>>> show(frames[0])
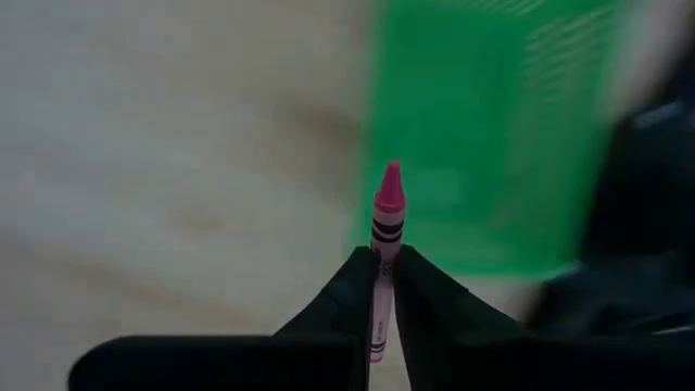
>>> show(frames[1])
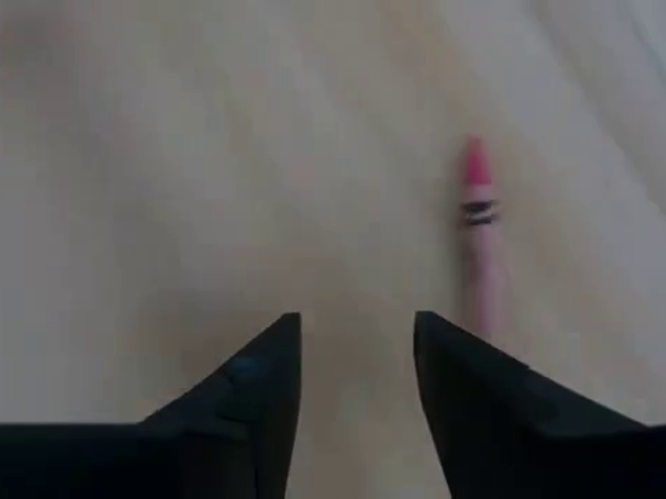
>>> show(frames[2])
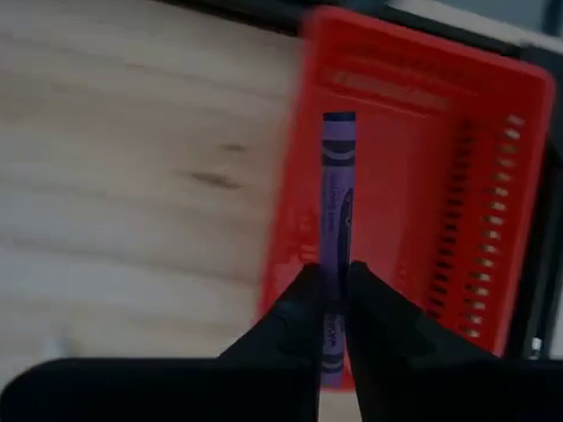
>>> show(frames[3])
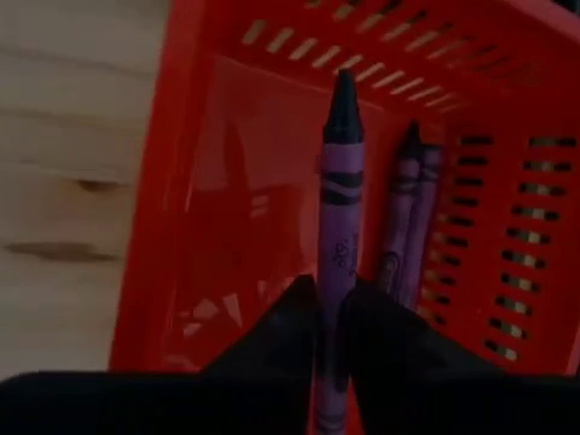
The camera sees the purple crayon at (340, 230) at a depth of 76 mm.
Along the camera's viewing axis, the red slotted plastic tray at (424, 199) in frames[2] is 216 mm out.
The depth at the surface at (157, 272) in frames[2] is 201 mm.
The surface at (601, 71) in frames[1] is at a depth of 126 mm.
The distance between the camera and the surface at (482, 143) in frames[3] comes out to 131 mm.
